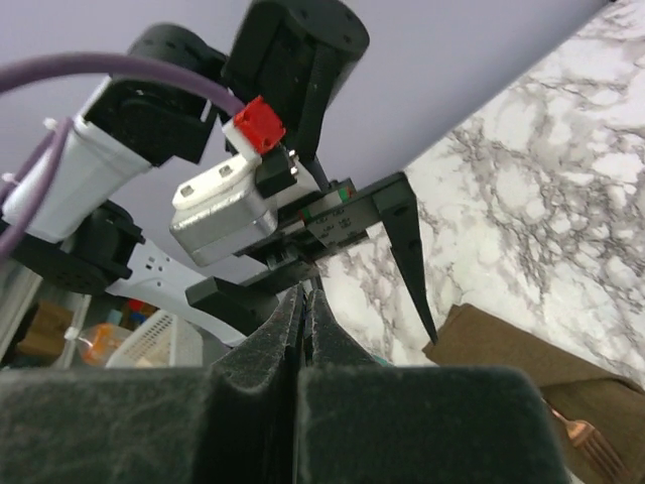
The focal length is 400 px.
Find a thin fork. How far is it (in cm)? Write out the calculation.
Pixel: (586, 438)
Endpoints: (577, 448), (597, 429)
Apparent span = √((597 - 577)² + (448 - 429)²) = 28 px
Physical span ≈ 2.5 cm
Depth = focal length × physical span / apparent span = 400 × 2.5 / 28 = 35.7 cm
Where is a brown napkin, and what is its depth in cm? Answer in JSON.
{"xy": [586, 392], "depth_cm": 36.5}
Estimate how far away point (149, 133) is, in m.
0.252
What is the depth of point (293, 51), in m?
0.216
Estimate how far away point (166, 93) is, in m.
0.234
